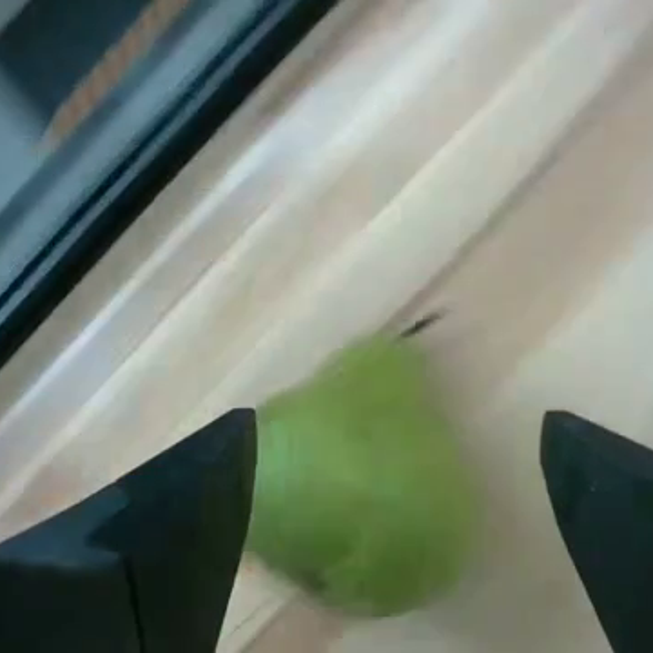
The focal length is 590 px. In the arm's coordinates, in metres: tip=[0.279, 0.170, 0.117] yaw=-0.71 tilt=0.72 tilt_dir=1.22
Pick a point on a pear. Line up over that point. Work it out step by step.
Pear: pixel (361, 481)
Going straight down, the gripper lands at: (467, 476)
Offset right in the picture ≈ -0.026 m
Offset up in the picture ≈ -0.004 m
Picture right, in the arm's axes = (cos(yaw), sin(yaw)) = (cos(-0.71), sin(-0.71)) = (0.758, -0.652)
Picture up, in the arm's axes = (-sin(yaw), cos(yaw)) = (0.652, 0.758)
Move = offset right × picture right + offset up × picture up = -0.026 × (0.758, -0.652) + (-0.004) × (0.652, 0.758) = (-0.022, 0.014) m
New position = tip + move = (0.279, 0.170) + (-0.022, 0.014) = (0.257, 0.184) m
Length of the move = √((-0.022)² + 0.014²) = 0.026 m
Lined up before moving (within 0.02 m)? 0.026 ≥ 0.02, so no
